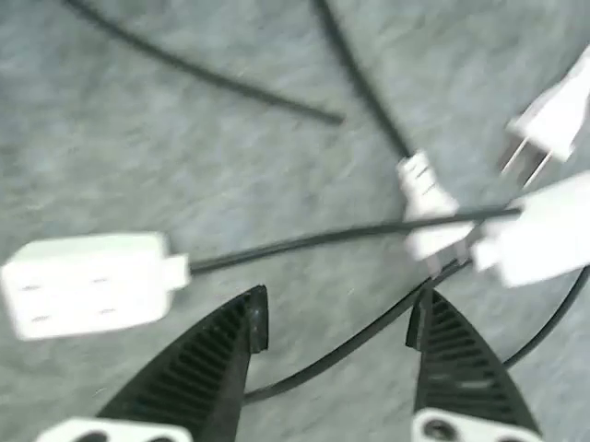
Operator: Camera-to-white outlet socket seen at column 88, row 282 range?
Robot: 13.8 cm
Operator: At what distance from the camera does the spot at column 430, row 420 appear?
Robot: 7.5 cm
Operator: Depth estimate for the spot at column 46, row 189, please.
Robot: 14.4 cm
